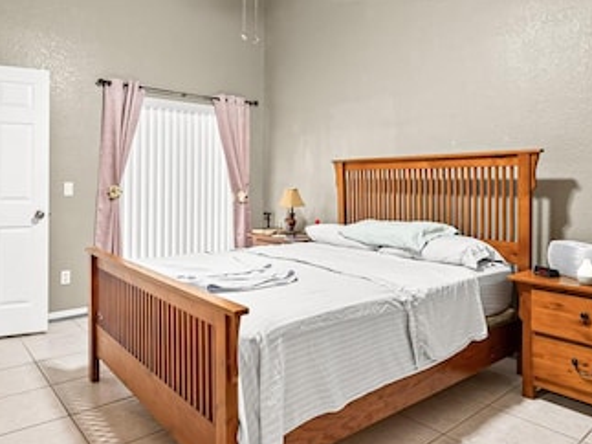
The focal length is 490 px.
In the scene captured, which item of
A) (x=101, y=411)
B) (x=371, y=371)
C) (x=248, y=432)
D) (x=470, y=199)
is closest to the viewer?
(x=248, y=432)

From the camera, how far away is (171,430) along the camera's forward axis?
2.10 m

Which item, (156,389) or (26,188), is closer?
(156,389)

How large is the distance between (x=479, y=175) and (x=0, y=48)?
383 cm

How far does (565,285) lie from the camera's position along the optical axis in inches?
105

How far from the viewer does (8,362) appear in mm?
3289

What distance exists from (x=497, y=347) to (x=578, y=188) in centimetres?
111

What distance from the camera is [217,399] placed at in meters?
1.70

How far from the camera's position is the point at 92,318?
2.96 m

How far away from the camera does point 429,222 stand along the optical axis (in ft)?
11.7

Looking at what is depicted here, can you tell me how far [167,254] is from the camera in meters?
4.87

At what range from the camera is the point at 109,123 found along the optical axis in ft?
14.0

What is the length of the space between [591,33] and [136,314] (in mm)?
3099

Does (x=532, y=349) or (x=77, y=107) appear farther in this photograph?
(x=77, y=107)

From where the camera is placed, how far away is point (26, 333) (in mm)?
3849

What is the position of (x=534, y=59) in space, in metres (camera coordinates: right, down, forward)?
(1.58, -1.09, 3.17)

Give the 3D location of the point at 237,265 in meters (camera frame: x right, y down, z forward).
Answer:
(-0.35, 0.24, 2.86)

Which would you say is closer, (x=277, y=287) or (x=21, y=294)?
(x=277, y=287)

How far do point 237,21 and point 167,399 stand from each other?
14.0 feet

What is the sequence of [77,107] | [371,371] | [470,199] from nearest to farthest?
[371,371]
[470,199]
[77,107]

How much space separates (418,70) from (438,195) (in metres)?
1.03

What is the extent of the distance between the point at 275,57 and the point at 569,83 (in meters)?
3.09

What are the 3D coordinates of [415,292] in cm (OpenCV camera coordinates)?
(56, 32, 235)
